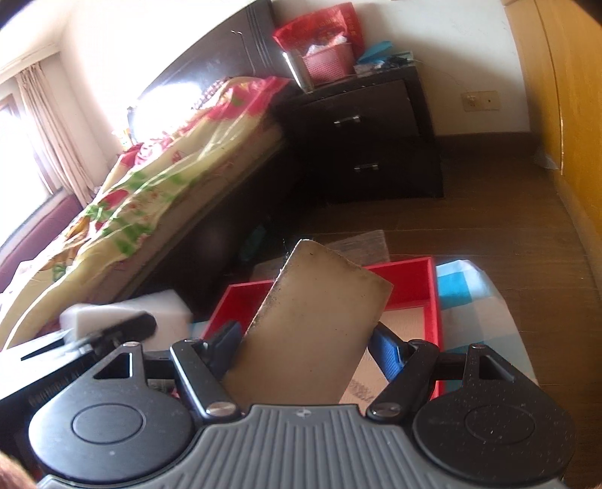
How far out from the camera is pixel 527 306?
479mm

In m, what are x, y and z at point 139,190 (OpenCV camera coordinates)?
(-0.434, -0.187, 0.635)

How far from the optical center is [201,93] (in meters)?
1.294

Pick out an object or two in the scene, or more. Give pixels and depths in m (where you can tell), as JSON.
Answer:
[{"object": "checked blue-and-white cloth", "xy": [466, 297], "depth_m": 0.296}, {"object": "red tray", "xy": [431, 289]}]

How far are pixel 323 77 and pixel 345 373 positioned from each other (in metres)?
1.112

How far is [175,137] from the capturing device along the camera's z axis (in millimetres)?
1187

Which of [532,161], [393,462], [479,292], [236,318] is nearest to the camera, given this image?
[393,462]

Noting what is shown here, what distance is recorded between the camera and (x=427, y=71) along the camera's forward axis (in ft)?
2.934

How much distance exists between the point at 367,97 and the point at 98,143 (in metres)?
2.856

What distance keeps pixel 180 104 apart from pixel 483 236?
1720 mm

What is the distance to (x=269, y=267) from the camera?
0.551 meters

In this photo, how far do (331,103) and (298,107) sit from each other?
0.129 meters

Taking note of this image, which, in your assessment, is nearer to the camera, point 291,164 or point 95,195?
point 291,164

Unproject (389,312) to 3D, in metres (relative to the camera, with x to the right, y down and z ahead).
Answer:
(0.107, 0.063, 0.331)

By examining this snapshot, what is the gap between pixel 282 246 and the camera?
3.551 ft

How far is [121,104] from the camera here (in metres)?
1.714

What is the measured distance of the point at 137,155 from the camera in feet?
4.359

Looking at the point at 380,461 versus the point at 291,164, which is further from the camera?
the point at 291,164
